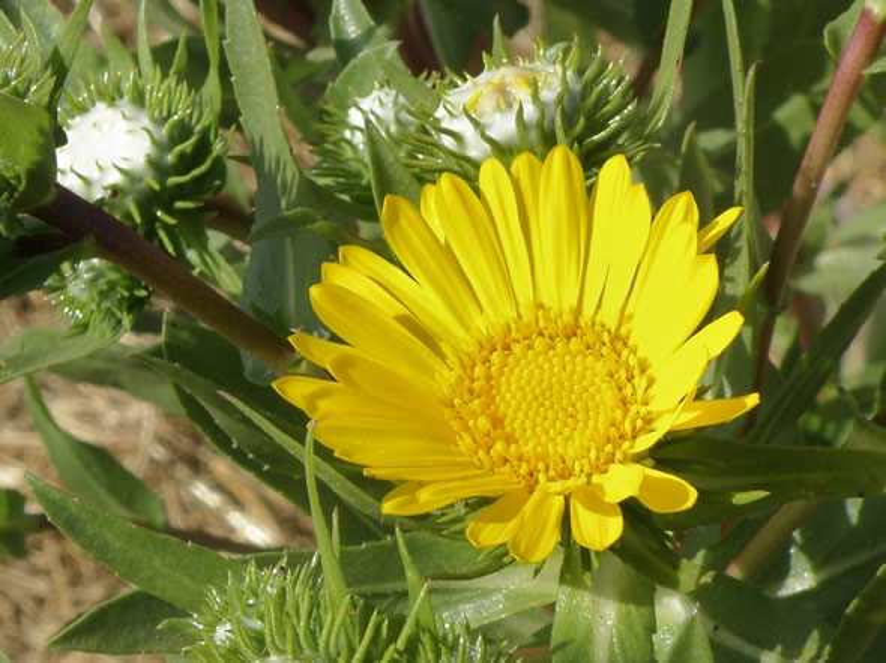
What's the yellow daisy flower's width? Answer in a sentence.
From the image, the width of the yellow daisy flower is estimated at 3cm.
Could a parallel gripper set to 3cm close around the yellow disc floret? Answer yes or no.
yes
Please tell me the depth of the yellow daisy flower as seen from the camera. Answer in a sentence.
By my estimate, the yellow daisy flower is 16cm from the camera.
